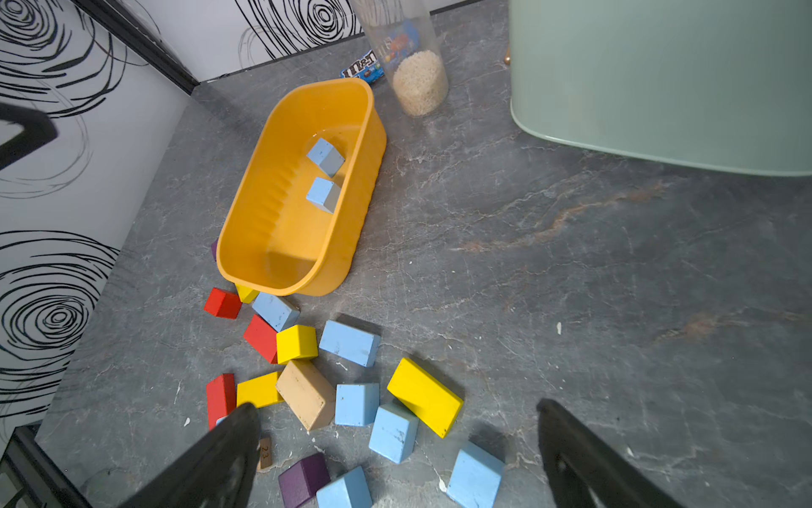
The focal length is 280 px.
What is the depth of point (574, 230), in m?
0.246
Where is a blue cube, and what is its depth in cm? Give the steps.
Location: (356, 397)
Endpoints: (336, 404), (379, 404)
Size in pixels = 379 − 336 = 43 px
Actual size ≈ 3.9 cm
Distance from the camera = focal length × actual size ÷ size in pixels = 280 × 3.9 ÷ 43 = 25.4 cm
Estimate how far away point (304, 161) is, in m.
0.413
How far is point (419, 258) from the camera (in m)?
0.297
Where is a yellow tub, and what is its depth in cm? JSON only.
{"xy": [286, 246], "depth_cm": 37.8}
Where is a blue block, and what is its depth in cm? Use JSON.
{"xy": [475, 482], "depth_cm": 19.7}
